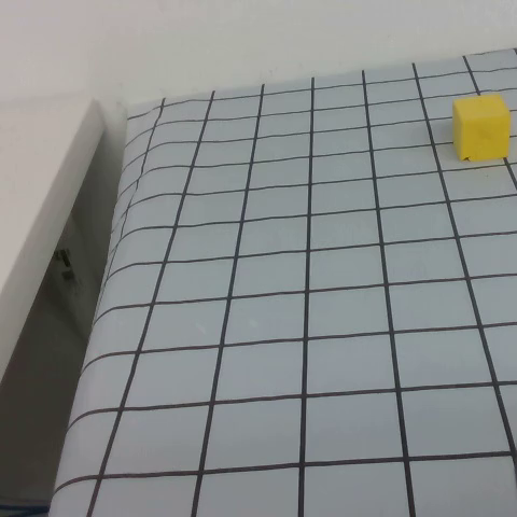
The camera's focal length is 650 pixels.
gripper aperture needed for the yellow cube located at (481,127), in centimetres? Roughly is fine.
approx. 4 cm
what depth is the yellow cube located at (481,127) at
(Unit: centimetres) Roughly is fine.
approx. 47 cm
